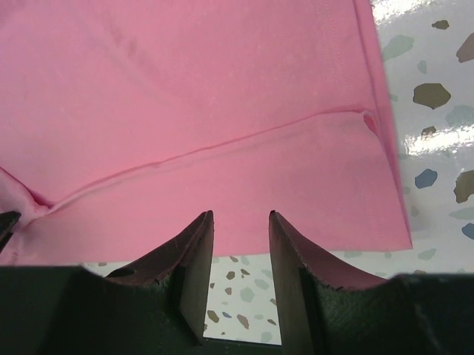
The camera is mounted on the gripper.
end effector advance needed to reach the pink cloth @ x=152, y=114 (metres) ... 0.146
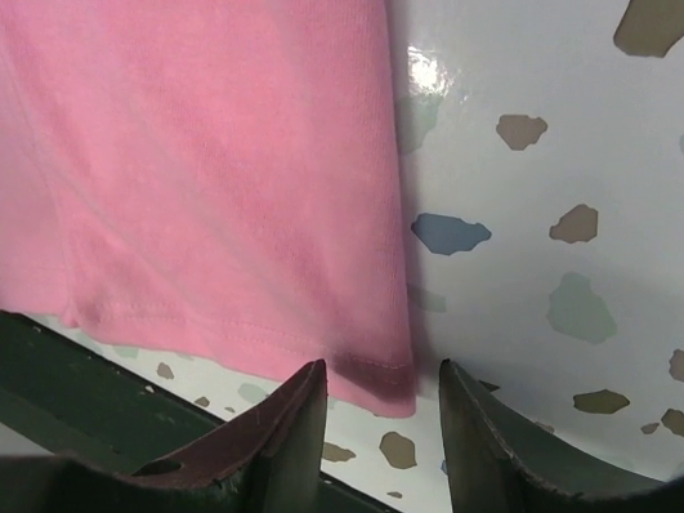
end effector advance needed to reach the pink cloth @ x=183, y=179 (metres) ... 0.036
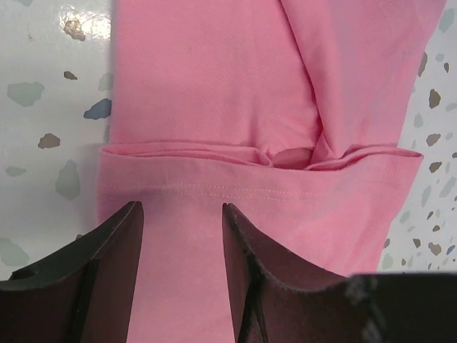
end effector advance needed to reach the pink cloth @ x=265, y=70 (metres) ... 0.091
